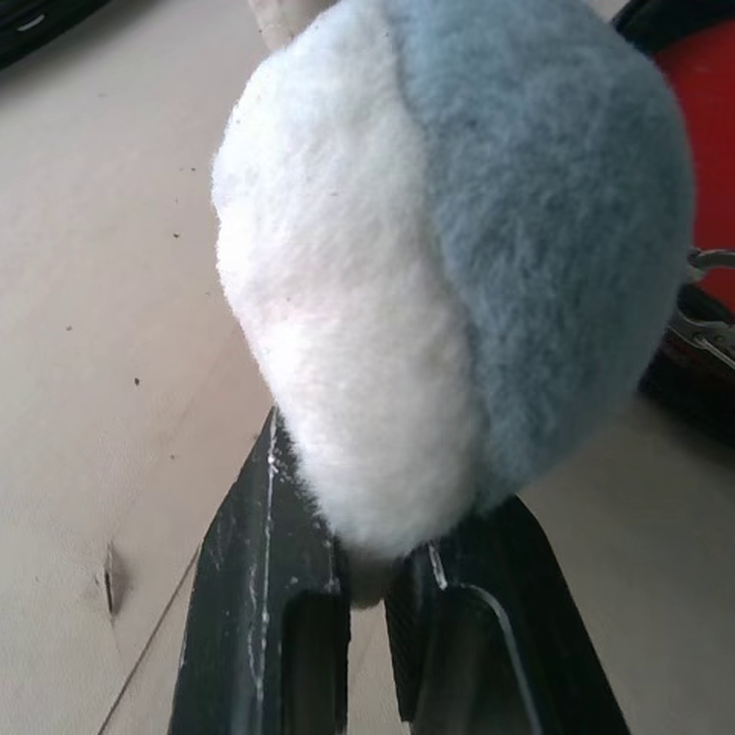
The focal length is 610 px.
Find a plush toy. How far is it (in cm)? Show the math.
Location: (463, 261)
Opposite edges: (244, 331), (688, 148)
Size in the image = sqrt((688 - 244)^2 + (331 - 148)^2) = 480 px
True size: about 4.7 cm
Distance = focal length * true size / size in the image = 610 * 4.7 / 480 = 6.0 cm
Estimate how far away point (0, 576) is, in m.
0.12
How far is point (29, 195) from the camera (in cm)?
17.8
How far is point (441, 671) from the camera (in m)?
0.06
